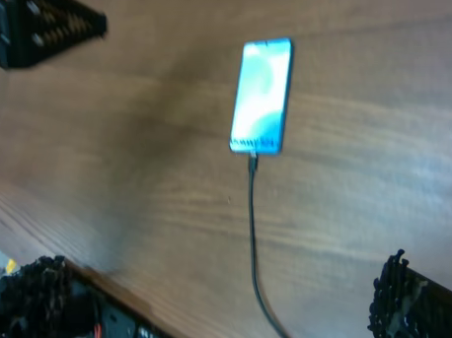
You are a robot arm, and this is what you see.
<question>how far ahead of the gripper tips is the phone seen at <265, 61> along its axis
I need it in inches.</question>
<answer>Approximately 15.3 inches</answer>
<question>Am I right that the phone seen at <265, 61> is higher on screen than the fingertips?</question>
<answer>Yes</answer>
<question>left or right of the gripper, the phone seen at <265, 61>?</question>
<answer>Right</answer>
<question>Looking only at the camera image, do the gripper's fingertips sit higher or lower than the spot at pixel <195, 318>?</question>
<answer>Higher</answer>
